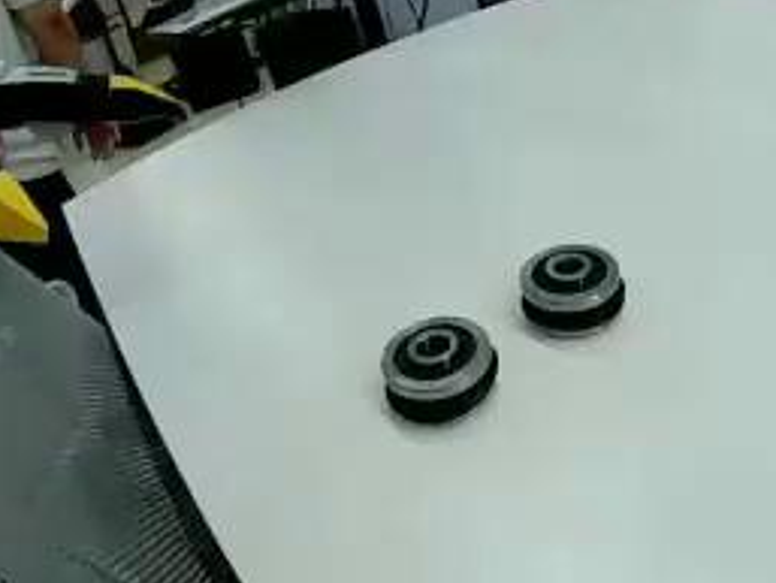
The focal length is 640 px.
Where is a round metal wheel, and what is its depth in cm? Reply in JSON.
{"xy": [442, 363], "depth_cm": 23.4}
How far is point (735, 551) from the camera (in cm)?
15.4
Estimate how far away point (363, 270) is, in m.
0.34
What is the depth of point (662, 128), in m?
0.38
